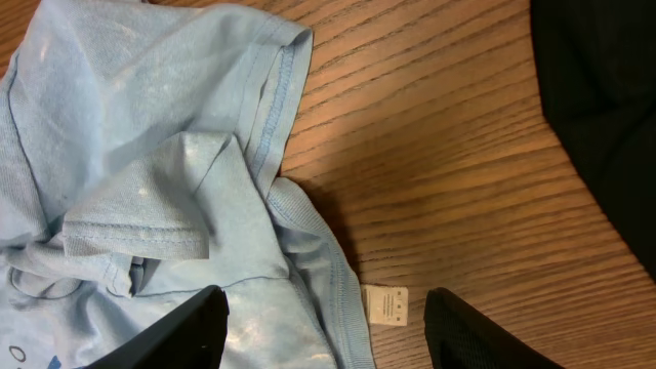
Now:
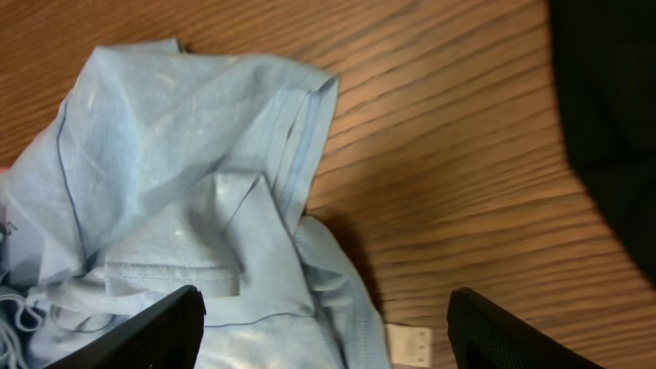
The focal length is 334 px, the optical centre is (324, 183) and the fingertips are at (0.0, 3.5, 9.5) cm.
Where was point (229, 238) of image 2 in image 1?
[199, 200]
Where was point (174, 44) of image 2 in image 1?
out of view
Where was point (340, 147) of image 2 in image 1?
[315, 104]
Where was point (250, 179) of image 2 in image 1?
[221, 140]
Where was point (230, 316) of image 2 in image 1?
[202, 279]
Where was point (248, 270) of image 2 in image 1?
[219, 232]
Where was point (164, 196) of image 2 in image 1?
[129, 156]
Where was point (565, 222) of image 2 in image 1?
[541, 177]
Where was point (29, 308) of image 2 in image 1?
out of view
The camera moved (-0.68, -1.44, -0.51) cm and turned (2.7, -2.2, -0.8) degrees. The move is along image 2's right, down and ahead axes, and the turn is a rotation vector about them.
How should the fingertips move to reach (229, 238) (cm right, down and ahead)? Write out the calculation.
Match in image 1: (199, 200)
Lens distortion: small
Without the rotation = (199, 200) rotated by (-2.7, 2.2, 0.8) degrees = (213, 214)
Shift in y = 214 - 238 = -24 px
Pixels from centre = 214 - 183 = 31 px
Depth = (focal length × move down - pixels from centre × move ahead) / shift = (334 × (-1.44) - 31 × (-0.51)) / (-24) = (-480.96 - (-15.81)) / (-24) = -465.15 / (-24) = 19.4 cm
Right of the camera = (x - centre x) × depth / focal length = (229 - 324) × 19.4 / 334 = -5.5 cm
Down from the camera = (y - centre y) × depth / focal length = (238 - 183) × 19.4 / 334 = 3.2 cm
From the fingertips = (right, down, depth) - fingertips = (-5.5, 3.2, 19.4) - (0.0, 3.5, 9.5) = (-5.5, -0.3, 9.9) cm
Would closing now pinch that exact spot? no
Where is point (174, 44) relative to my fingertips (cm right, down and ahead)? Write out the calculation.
Match in image 1: out of view, so can't triangulate
Depth by eye ≈ 19.5 cm
Right of the camera ≈ -8.9 cm
Down from the camera ≈ -8.2 cm
From the fingertips = (right, down, depth) - fingertips = (-8.9, -8.2, 19.5) - (0.0, 3.5, 9.5) = (-8.9, -11.7, 10.0) cm
Would closing now pinch that exact spot? no
